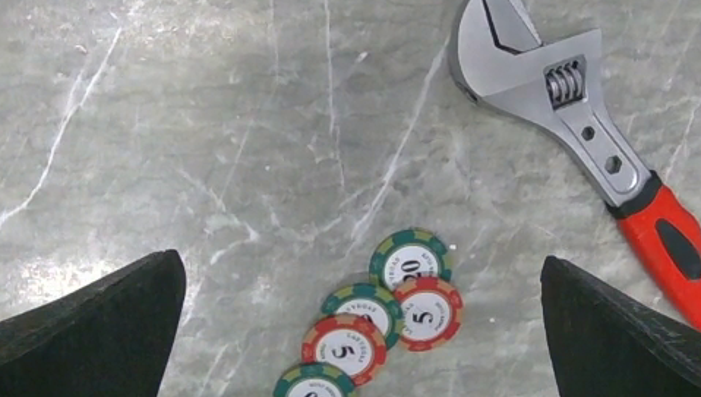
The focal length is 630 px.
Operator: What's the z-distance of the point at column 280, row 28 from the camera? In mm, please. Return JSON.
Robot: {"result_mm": 271}
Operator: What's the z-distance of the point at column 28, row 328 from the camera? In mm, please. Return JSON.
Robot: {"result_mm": 97}
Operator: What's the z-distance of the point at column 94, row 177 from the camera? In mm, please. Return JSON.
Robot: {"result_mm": 273}
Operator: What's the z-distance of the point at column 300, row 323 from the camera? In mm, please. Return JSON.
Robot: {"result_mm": 299}
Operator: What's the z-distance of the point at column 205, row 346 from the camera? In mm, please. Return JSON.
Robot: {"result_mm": 295}
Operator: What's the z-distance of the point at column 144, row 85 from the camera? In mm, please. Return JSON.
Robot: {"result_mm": 268}
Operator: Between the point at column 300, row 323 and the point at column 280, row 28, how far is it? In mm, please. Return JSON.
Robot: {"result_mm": 134}
